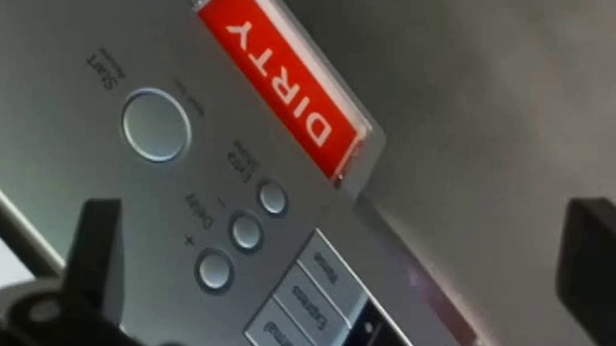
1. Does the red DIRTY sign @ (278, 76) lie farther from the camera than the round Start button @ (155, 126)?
yes
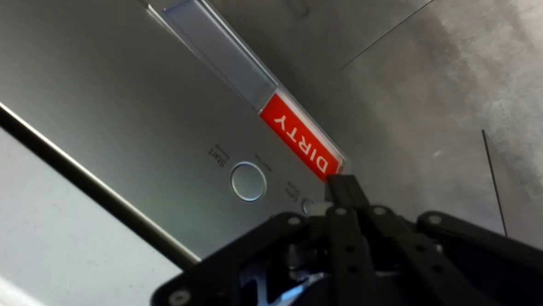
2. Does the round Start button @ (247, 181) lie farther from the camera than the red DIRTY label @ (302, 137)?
no
